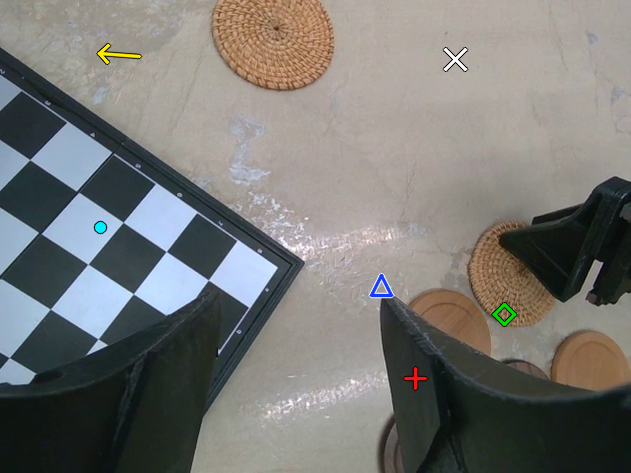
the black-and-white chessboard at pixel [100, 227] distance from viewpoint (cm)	26.1
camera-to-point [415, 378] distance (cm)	9.8
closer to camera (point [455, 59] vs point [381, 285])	point [381, 285]
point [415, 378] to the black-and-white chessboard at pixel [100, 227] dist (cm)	24.3
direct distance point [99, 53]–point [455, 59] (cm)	32.2
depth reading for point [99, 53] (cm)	29.8
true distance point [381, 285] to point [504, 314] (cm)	12.2
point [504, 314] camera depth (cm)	35.0
